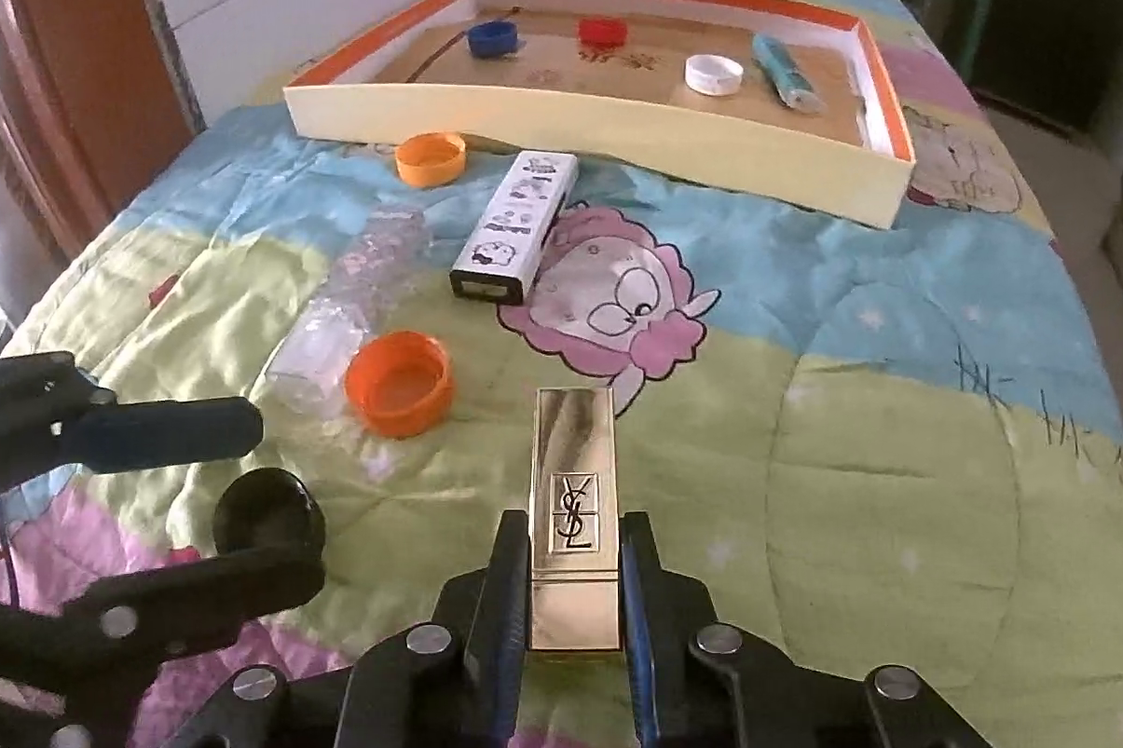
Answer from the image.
How wide must the gripper open to fit around the orange cap at 401,386? [cm] Just the number. 3.0
Which object has the greater depth, the orange cap at 401,386 or the white plastic bottle cap at 711,74? white plastic bottle cap
